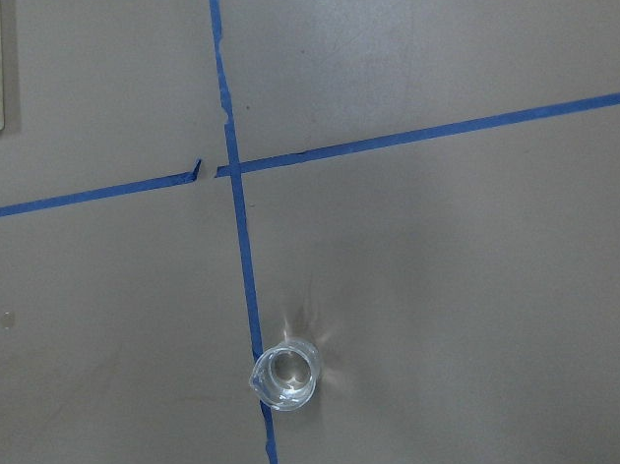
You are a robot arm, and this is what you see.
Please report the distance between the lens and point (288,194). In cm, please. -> 42.4 cm
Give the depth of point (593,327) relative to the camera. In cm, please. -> 38.0 cm
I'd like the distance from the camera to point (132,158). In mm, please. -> 449 mm
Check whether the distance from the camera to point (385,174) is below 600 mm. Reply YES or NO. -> YES
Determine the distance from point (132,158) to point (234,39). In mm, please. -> 154 mm
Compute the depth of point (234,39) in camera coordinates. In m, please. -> 0.445 m
